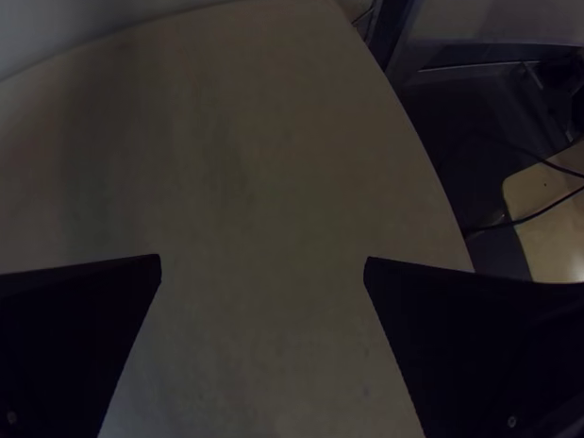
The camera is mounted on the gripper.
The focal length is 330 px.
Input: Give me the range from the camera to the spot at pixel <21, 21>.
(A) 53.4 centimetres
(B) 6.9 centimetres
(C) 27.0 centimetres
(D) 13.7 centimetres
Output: (C)
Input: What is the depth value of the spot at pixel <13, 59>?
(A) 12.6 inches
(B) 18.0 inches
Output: (A)
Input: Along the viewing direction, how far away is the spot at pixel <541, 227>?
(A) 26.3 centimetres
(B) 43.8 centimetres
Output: (B)
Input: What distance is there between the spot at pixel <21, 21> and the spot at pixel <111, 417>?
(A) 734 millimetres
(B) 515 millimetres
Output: (B)
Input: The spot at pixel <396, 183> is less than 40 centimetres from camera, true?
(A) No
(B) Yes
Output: (B)
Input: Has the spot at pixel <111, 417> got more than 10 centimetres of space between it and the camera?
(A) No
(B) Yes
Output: (B)
